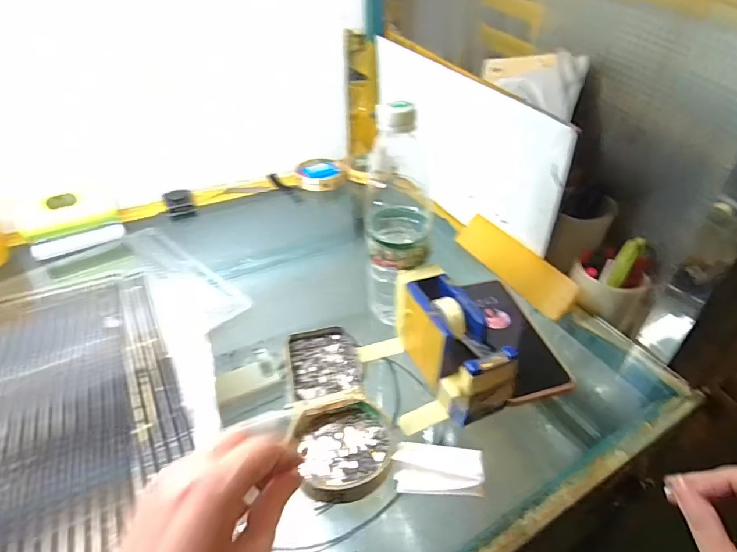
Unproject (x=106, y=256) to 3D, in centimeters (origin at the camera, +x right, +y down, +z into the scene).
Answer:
(-35.0, -2.6, 62.2)

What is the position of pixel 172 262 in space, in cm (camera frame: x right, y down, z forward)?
(-24.3, -1.7, 56.9)

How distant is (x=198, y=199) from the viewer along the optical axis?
708 millimetres

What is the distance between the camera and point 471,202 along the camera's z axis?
2.050ft

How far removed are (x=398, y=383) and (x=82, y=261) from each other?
0.46 metres

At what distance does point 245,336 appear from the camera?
28.43 inches

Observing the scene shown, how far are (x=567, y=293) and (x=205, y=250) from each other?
531 millimetres

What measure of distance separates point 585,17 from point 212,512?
0.64 meters

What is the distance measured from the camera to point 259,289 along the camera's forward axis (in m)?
0.74

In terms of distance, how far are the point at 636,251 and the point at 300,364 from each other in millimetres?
388

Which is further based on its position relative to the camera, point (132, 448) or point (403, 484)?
point (132, 448)

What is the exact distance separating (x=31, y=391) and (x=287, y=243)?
0.40 m

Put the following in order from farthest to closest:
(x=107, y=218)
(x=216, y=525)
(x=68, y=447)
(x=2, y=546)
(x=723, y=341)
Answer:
(x=107, y=218) > (x=723, y=341) > (x=68, y=447) > (x=2, y=546) > (x=216, y=525)

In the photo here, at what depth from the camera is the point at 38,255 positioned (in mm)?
590

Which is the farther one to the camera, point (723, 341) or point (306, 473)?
point (723, 341)

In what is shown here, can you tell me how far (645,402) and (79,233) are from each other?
72.8cm

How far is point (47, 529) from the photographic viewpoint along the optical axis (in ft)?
1.06

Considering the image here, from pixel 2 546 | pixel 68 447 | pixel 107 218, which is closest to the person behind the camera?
pixel 2 546

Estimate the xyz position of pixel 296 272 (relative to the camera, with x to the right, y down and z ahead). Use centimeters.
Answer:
(-12.0, -0.5, 75.4)

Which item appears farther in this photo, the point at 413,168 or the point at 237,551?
the point at 413,168

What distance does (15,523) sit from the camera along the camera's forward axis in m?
0.33

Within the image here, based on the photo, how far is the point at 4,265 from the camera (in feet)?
1.99

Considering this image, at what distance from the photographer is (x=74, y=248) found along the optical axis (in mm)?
613
